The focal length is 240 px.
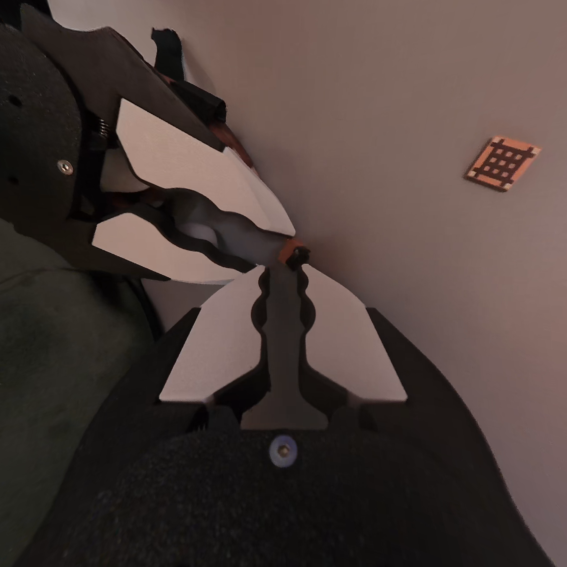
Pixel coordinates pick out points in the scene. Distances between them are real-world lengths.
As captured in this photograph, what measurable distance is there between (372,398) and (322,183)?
11.5 centimetres

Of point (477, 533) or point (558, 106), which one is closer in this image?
point (477, 533)

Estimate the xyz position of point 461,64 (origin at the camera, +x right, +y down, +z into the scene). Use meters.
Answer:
(0.073, -0.090, 0.098)

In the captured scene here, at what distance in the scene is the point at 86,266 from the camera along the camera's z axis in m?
0.127

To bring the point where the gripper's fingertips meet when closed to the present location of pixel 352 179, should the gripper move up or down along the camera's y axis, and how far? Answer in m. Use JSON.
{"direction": "up", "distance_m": 0.047}

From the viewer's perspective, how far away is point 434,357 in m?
0.116

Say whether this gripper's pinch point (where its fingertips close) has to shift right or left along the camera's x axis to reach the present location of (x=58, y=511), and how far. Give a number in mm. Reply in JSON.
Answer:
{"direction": "left", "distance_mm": 42}

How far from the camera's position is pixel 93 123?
97 mm

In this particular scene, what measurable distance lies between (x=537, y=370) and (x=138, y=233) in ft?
0.615

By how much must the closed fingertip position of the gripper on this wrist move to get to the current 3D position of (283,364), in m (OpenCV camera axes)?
(0.000, 0.066, 0.024)

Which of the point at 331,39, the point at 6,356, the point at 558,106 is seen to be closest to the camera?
the point at 558,106

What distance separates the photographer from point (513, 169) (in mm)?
92

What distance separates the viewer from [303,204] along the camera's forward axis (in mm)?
145

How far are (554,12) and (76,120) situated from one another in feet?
0.580

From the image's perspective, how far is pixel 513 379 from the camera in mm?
101

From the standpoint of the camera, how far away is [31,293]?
7.47 inches

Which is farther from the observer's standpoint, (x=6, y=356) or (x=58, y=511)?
(x=6, y=356)

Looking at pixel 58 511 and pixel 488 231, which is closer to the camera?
pixel 58 511

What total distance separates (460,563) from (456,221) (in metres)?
0.110

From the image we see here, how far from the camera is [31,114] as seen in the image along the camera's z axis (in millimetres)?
89

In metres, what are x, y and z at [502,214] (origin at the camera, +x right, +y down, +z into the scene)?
(0.089, -0.028, 0.097)

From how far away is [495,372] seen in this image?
104mm

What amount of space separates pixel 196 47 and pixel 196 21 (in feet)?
0.053

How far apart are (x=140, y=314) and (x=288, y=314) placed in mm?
157

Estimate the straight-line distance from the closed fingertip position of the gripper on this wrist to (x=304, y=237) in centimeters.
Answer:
2.4

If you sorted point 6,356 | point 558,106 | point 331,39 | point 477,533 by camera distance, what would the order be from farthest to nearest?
point 6,356 → point 331,39 → point 558,106 → point 477,533

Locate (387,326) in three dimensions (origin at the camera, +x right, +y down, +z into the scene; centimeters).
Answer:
(3.8, 1.6, 8.6)
